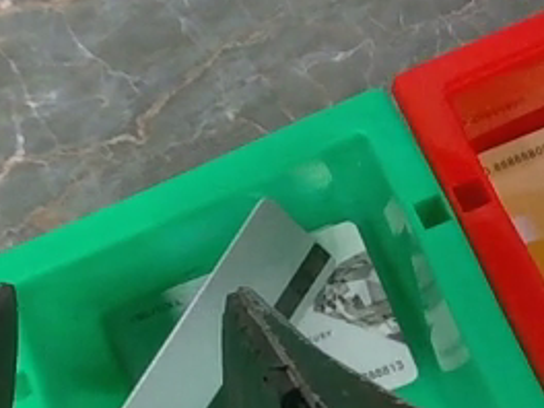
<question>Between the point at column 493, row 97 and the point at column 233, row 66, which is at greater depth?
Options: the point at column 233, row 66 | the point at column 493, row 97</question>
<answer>the point at column 233, row 66</answer>
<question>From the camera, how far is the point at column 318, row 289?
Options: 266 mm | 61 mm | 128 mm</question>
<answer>266 mm</answer>
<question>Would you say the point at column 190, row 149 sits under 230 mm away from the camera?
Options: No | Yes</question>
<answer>No</answer>
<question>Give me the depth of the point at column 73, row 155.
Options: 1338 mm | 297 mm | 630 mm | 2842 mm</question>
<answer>297 mm</answer>
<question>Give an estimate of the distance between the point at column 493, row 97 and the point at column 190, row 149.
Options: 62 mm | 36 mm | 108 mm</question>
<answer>108 mm</answer>
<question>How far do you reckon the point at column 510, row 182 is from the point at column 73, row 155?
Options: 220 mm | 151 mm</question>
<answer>151 mm</answer>
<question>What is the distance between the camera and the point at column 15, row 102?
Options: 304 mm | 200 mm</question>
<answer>304 mm</answer>
